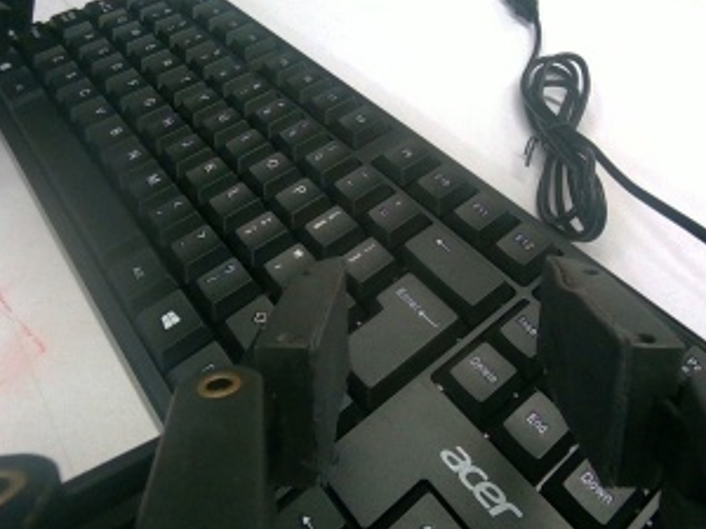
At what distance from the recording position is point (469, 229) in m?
0.164

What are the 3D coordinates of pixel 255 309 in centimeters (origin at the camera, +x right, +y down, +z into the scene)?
(-2.8, 1.3, 15.4)

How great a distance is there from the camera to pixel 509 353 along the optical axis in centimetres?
13.7

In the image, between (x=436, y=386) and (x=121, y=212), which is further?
(x=121, y=212)

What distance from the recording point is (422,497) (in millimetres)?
118

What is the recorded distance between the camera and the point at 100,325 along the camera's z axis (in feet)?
0.597

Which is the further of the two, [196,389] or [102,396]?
[102,396]

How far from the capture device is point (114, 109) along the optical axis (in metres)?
0.236

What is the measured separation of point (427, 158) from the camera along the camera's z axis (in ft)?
0.607

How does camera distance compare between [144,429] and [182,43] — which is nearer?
[144,429]

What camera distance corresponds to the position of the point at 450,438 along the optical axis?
0.128 meters

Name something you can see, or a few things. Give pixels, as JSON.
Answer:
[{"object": "cable", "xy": [565, 153]}]

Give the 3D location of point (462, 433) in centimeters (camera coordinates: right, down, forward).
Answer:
(2.8, 4.3, 12.8)

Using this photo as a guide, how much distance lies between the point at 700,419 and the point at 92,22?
0.319 metres

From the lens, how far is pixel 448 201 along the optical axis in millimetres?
173

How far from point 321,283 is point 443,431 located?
0.061 m

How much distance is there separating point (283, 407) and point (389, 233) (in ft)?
0.320

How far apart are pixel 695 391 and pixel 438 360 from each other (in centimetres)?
8.2
